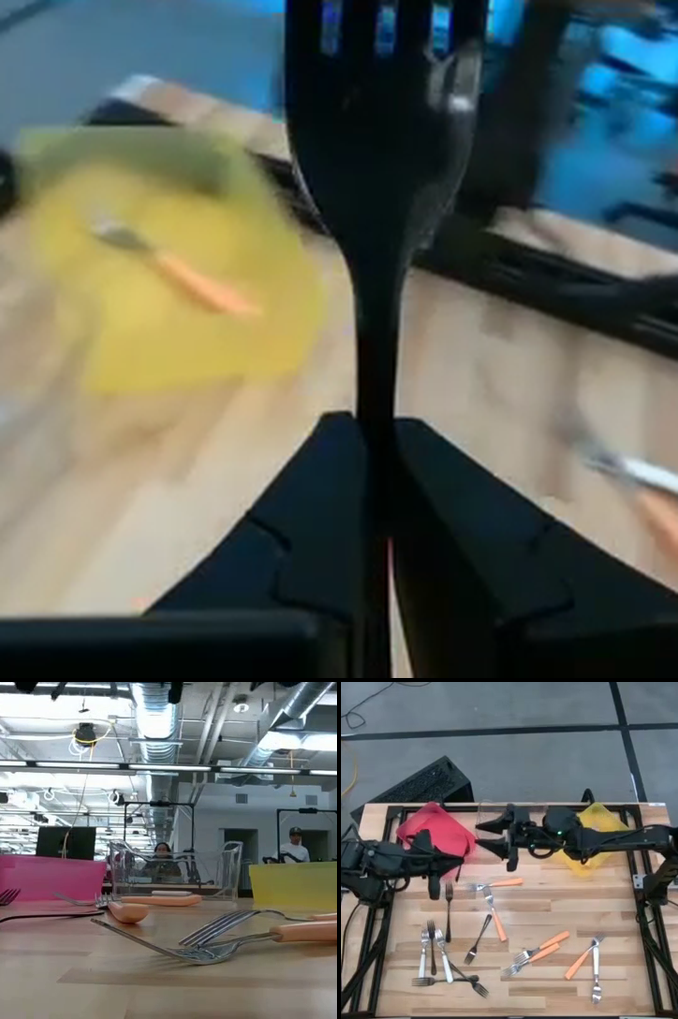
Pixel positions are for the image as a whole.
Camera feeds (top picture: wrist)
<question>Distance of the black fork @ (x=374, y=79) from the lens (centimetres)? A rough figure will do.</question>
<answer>10 cm</answer>
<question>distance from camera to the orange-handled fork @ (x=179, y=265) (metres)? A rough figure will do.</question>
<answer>0.66 m</answer>
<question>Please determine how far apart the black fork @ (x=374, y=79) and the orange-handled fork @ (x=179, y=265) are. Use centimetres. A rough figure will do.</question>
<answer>58 cm</answer>
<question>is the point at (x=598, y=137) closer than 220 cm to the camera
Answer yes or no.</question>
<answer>no</answer>
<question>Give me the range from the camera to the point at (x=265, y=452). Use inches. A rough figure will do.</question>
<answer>21 in</answer>
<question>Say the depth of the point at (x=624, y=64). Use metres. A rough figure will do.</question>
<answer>3.53 m</answer>
